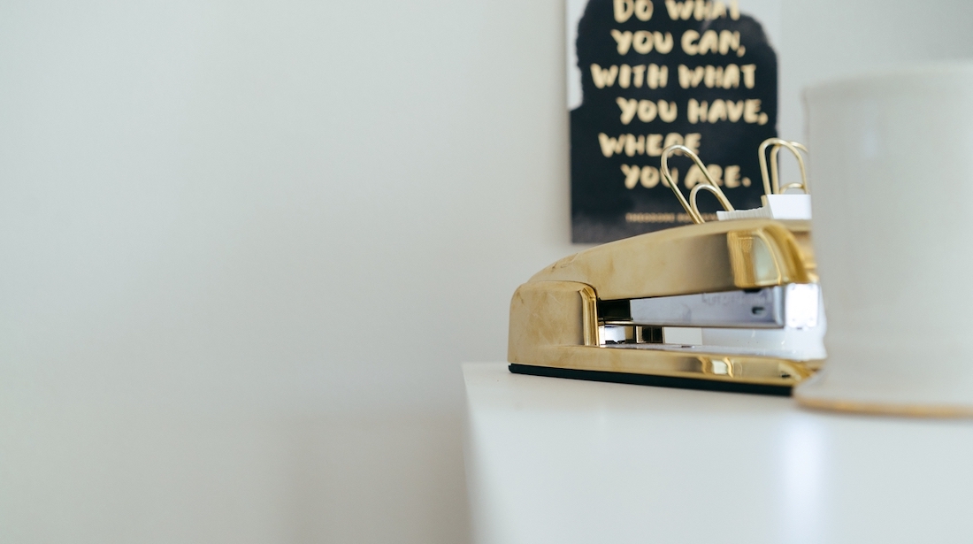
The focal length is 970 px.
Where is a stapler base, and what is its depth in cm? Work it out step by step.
Pixel: (651, 380)
Edge pixels: (509, 367), (789, 392)
Size in the image = √((789 - 509)² + (392 - 367)²) = 281 px
Physical size ≈ 12.8 cm
Depth = focal length · physical size / size in the image = 970 · 12.8 / 281 = 44.2 cm
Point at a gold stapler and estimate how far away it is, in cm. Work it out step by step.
Pixel: (680, 303)
Edge pixels: (511, 333), (815, 280)
Size in the image = √((815 - 511)² + (333 - 280)²) = 309 px
Physical size ≈ 14.2 cm
Depth = focal length · physical size / size in the image = 970 · 14.2 / 309 = 44.6 cm
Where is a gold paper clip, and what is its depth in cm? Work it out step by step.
Pixel: (694, 190)
Edge pixels: (665, 148), (727, 210)
Size in the image = √((727 - 665)² + (210 - 148)²) = 88 px
Physical size ≈ 5.0 cm
Depth = focal length · physical size / size in the image = 970 · 5.0 / 88 = 55.1 cm
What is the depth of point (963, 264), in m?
0.319
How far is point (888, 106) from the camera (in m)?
0.324
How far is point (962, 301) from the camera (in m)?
0.320
